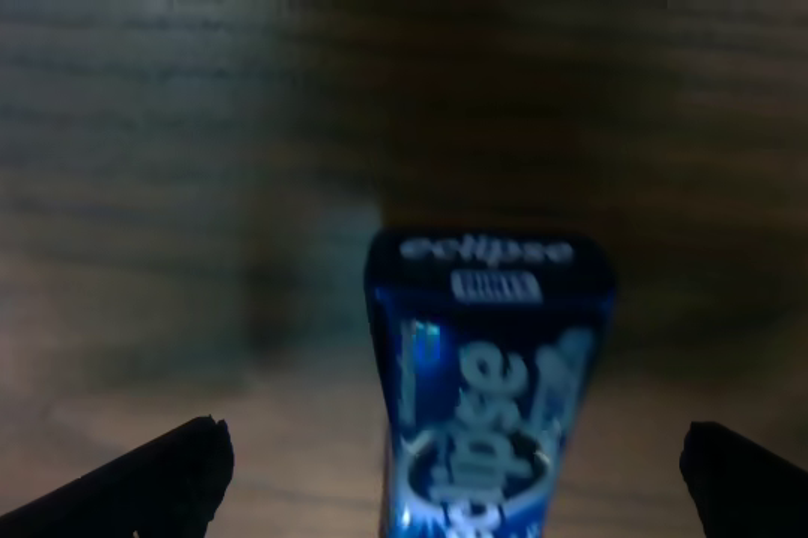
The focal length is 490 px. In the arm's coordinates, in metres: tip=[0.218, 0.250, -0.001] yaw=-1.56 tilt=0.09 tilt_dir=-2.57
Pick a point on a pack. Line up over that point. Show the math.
Pack: pixel (487, 395)
Going straight down, the gripper lands at: (462, 424)
Offset right in the picture: about 0.003 m
Offset up in the picture: about 0.019 m
Picture right, in the arm's axes = (cos(yaw), sin(yaw)) = (cos(-1.56), sin(-1.56)) = (0.011, -1.000)
Picture up, in the arm's axes = (-sin(yaw), cos(yaw)) = (1.000, 0.011)
Move = offset right * picture right + offset up * picture up = 0.003 * (0.011, -1.000) + 0.019 * (1.000, 0.011) = (0.019, -0.003) m
Goal = tip + move = (0.218, 0.250) + (0.019, -0.003) = (0.237, 0.247) m
Length of the move = sqrt(0.019^2 + (-0.003)^2) = 0.019 m
Lined up already (within 0.02 m)? 0.019 < 0.02, so yes
